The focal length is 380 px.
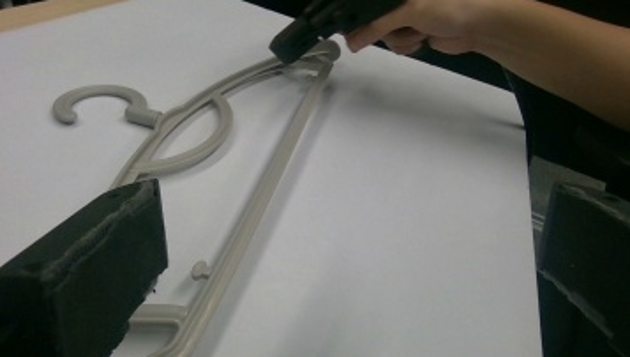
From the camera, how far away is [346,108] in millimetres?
378

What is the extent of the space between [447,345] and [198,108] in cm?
25.9

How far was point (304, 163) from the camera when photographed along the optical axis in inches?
11.97

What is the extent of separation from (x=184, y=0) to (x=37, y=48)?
0.706 feet

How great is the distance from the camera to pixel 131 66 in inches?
14.43

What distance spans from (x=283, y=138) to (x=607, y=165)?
0.943 ft

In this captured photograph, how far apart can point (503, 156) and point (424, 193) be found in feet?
0.37

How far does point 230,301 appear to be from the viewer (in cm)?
20.7

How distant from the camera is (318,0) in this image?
1.071 ft

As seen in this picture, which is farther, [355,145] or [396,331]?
[355,145]

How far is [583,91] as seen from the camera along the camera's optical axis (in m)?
0.33

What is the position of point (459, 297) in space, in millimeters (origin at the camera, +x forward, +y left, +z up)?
(233, -88, -72)

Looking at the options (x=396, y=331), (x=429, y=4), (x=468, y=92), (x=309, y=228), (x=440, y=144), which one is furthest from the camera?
(x=468, y=92)

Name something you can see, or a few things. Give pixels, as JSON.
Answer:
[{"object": "hanger", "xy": [269, 188]}]

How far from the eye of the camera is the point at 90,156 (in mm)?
267

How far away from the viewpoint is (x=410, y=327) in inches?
8.39

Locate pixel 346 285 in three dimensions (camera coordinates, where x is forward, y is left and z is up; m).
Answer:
(0.227, -0.019, -0.063)

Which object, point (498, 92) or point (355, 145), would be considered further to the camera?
point (498, 92)
